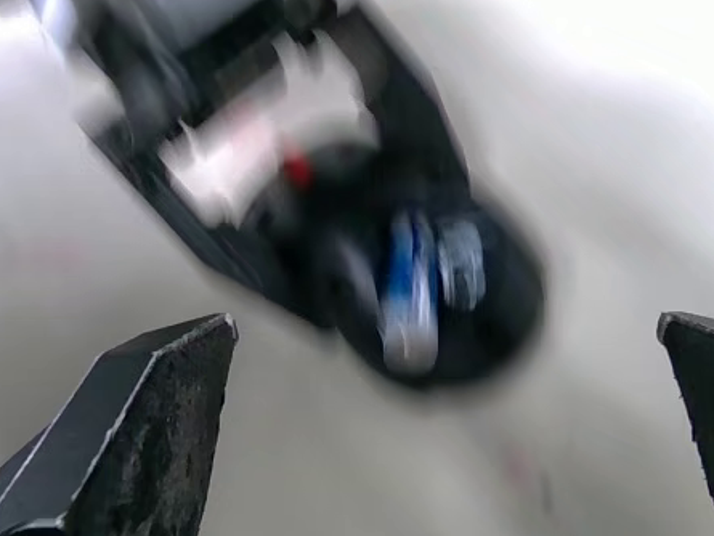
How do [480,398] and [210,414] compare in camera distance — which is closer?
[210,414]

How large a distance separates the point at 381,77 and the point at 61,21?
0.09 metres

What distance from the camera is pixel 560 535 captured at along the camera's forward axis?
14.5cm

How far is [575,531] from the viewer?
0.473 ft

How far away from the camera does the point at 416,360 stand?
0.17m

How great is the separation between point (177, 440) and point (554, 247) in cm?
14.6

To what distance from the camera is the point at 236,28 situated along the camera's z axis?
0.499 ft

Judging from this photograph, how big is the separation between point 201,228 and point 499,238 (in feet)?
0.28

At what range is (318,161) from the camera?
19.6cm

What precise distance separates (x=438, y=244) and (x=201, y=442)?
0.10m

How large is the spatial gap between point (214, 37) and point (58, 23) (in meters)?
0.04

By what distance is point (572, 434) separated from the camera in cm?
15.8

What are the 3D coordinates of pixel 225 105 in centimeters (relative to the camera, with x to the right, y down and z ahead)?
(-3.5, -4.3, 16.8)

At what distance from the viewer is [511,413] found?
16.7 cm

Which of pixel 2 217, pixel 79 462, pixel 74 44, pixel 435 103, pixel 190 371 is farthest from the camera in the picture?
pixel 2 217

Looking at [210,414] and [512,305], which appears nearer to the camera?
[210,414]

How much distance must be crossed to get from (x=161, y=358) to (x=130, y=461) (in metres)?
0.01

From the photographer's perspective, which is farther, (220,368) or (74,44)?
(74,44)

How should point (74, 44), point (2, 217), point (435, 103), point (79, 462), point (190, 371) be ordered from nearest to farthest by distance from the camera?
point (79, 462) < point (190, 371) < point (74, 44) < point (435, 103) < point (2, 217)

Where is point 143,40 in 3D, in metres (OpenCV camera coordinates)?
(-0.047, -0.050, 0.140)

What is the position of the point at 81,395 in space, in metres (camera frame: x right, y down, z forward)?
(-0.029, 0.013, 0.066)

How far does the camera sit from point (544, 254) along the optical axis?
0.19 meters

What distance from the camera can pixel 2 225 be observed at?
25.9 cm
